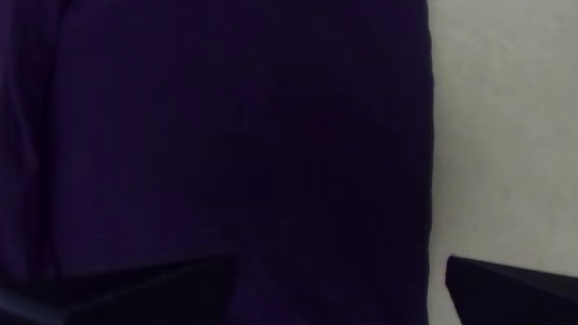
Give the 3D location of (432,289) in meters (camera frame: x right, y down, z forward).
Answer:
(0.071, 0.064, 0.161)

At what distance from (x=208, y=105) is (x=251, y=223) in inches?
2.41

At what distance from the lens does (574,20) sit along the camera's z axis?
0.492ft

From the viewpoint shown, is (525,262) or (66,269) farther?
(66,269)

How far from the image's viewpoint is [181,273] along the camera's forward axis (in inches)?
2.96

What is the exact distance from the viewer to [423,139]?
0.16 metres

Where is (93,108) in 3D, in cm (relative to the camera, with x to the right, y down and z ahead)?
(-11.2, -3.1, 18.0)

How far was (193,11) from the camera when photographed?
17.4cm

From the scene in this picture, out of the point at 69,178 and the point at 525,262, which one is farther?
the point at 69,178

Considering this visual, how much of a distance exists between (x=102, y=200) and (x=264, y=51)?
0.389 ft

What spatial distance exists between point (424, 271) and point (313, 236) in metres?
0.06

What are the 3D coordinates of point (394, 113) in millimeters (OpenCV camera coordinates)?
(49, -23, 162)

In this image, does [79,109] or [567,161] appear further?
[79,109]

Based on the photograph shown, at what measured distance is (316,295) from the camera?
164 millimetres

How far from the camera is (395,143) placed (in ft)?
0.53

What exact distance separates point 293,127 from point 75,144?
127 mm

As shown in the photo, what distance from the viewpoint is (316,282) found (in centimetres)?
16.4

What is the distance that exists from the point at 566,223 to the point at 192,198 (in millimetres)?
201

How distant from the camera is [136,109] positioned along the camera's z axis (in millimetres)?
178

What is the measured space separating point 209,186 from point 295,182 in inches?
1.67

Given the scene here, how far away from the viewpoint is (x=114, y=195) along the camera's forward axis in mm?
179
